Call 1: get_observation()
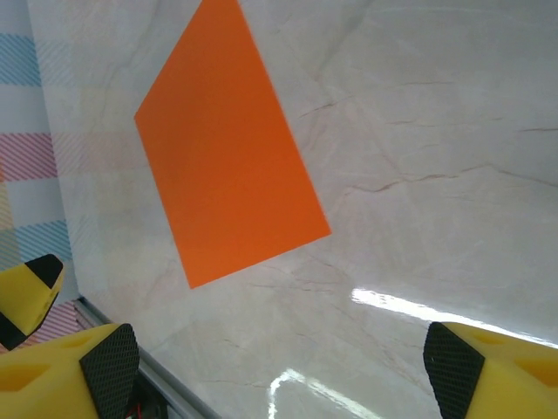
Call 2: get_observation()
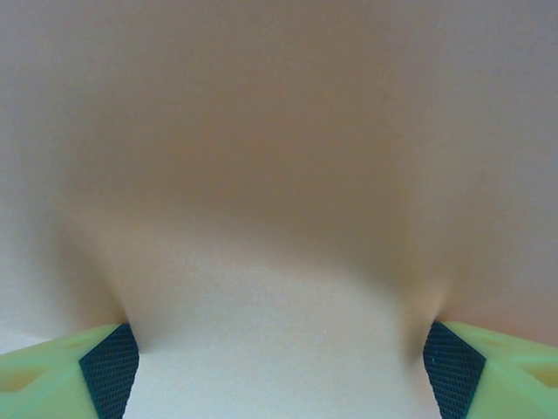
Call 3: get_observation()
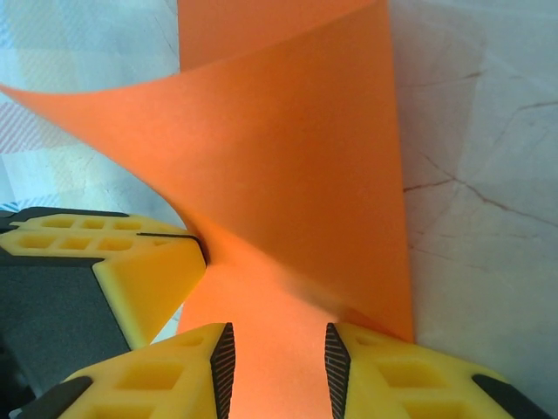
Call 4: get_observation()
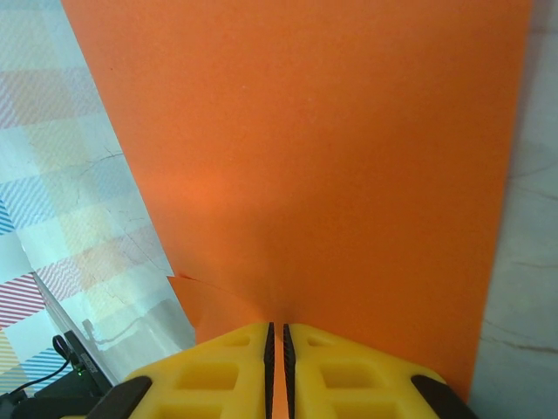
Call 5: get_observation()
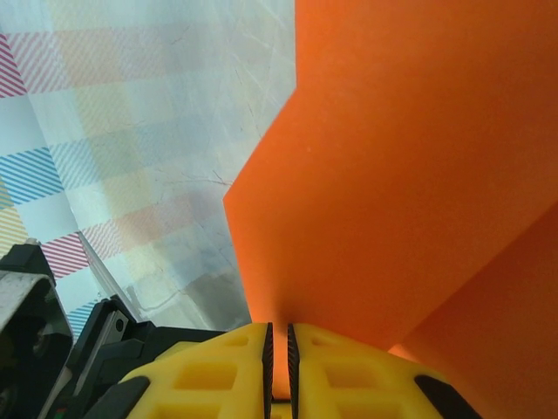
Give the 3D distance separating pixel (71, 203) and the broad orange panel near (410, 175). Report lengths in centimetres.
64.4 cm.
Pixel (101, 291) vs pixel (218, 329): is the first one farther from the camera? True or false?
True.
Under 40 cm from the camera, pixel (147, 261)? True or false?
True.
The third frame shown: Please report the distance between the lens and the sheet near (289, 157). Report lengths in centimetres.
8.1 cm.
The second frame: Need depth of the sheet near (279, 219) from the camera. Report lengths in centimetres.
7.2 cm.
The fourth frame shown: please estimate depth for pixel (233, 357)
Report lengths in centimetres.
6.9 cm.
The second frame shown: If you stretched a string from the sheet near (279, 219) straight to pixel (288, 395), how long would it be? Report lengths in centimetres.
6.3 cm.
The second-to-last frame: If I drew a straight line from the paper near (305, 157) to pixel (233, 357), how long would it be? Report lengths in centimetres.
4.3 cm.
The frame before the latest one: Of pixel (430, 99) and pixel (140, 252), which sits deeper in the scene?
Pixel (140, 252).
